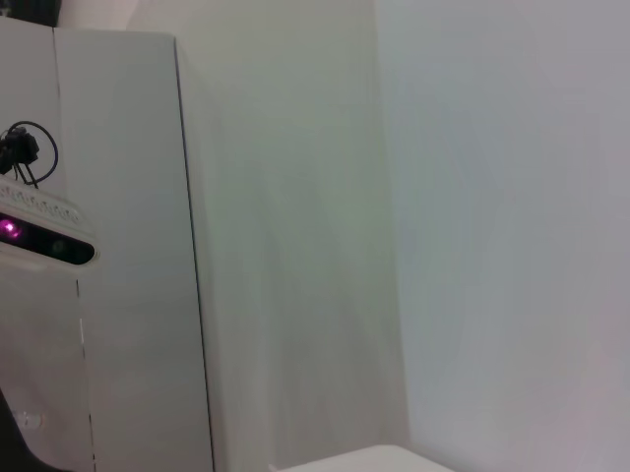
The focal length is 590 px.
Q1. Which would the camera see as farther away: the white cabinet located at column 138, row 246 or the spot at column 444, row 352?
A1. white cabinet located at column 138, row 246

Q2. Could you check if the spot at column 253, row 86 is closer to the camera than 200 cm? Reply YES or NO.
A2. YES

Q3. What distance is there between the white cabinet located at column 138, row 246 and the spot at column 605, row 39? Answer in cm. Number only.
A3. 139.9

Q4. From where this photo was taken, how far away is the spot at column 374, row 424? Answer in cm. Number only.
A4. 104.2

